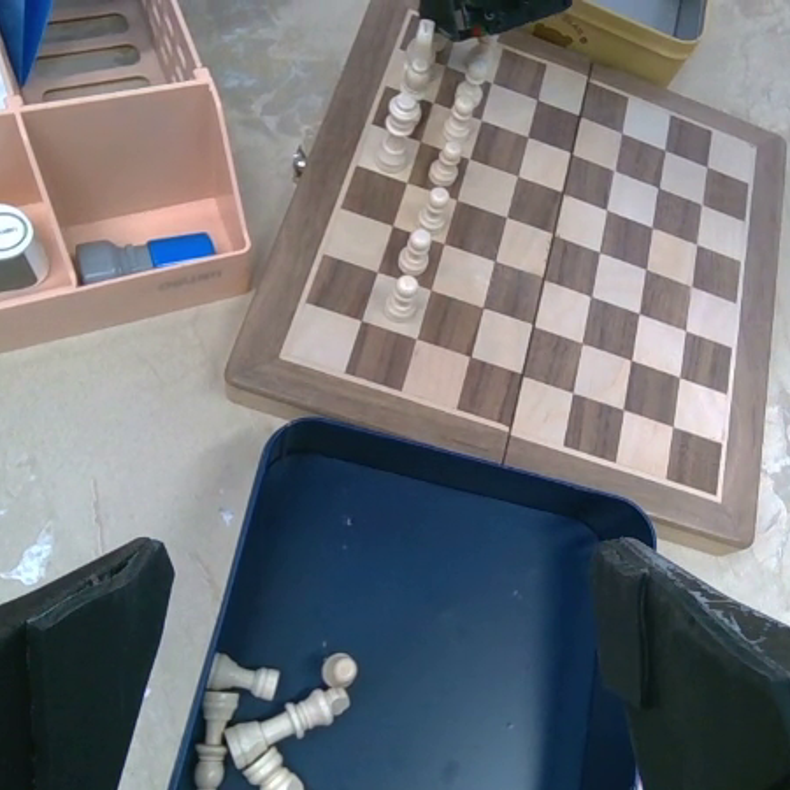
how far away is the blue tray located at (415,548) from the camera in this shot
I need it in inches. Answer: 14.9
The board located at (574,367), left of the hand or right of it? Answer: right
how far away is the board from the camera in this shot
I need it in inches. Answer: 16.0
